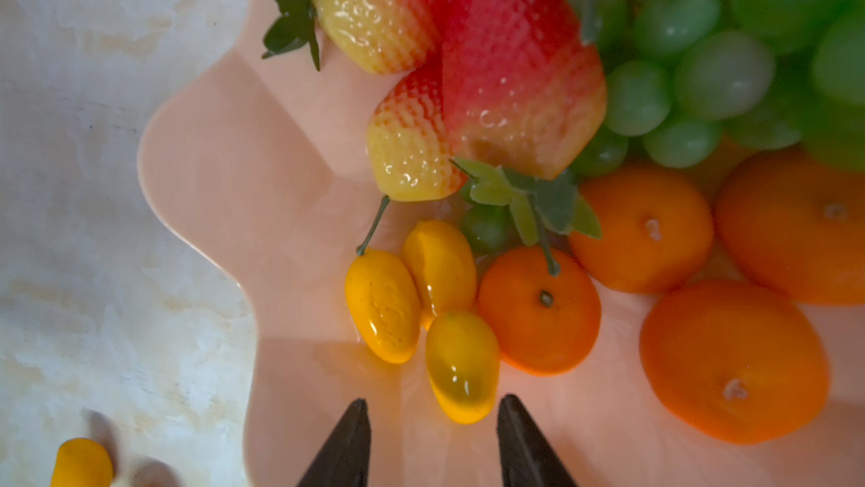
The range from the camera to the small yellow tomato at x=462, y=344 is 10.6 cm.
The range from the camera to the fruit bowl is 11.7 cm.
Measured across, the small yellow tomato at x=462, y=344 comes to 2.3 cm.
